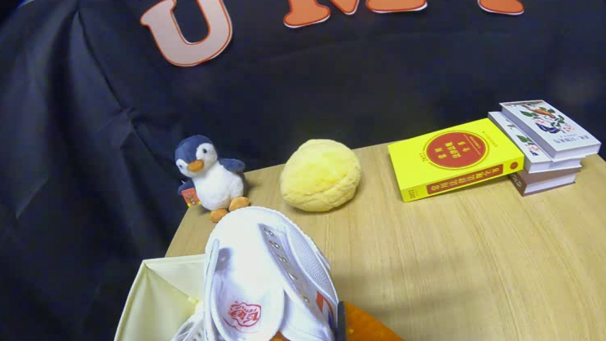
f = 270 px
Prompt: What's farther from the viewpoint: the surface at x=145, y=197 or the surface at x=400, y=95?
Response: the surface at x=145, y=197

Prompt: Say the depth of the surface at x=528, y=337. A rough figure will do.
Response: 18 centimetres

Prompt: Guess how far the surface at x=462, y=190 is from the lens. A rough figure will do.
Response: 46 centimetres

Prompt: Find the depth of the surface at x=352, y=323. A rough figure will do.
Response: 11 centimetres

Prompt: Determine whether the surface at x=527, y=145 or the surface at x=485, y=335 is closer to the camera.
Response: the surface at x=485, y=335

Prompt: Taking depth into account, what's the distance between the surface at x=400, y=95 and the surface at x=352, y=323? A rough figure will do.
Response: 65 centimetres

